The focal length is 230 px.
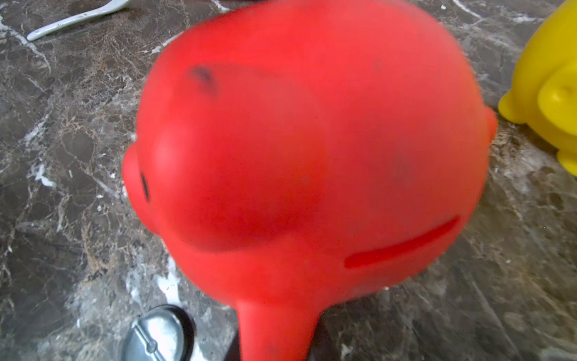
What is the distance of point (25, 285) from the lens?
0.439 ft

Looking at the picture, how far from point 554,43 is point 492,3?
0.161 meters

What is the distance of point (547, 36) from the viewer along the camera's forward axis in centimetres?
13.1

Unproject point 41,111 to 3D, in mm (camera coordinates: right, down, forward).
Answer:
(-218, -56, 196)

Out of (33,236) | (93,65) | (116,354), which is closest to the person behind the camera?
(116,354)

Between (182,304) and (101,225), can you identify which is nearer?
(182,304)

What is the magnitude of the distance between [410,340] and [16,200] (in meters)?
0.266

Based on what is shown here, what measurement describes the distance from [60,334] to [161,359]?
0.061 metres

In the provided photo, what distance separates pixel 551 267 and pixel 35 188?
0.331 metres

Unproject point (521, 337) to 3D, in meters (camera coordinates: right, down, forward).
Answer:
(0.114, 0.072, 0.117)

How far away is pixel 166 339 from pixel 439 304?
144 mm

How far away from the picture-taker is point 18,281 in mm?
135

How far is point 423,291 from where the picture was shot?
12.7cm

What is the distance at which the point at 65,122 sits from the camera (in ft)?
0.620

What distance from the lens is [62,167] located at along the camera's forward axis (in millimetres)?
170

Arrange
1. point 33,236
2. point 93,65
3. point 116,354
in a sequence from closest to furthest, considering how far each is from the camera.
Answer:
point 116,354 → point 33,236 → point 93,65

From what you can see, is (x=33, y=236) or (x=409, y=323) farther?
(x=33, y=236)

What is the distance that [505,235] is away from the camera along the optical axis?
0.139 m

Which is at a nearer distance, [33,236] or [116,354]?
[116,354]

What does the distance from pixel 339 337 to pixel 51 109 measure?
279 mm

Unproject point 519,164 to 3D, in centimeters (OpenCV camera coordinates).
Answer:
(15.3, -1.0, 15.9)

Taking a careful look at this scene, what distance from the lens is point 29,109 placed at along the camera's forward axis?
197 millimetres

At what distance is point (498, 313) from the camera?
122 mm
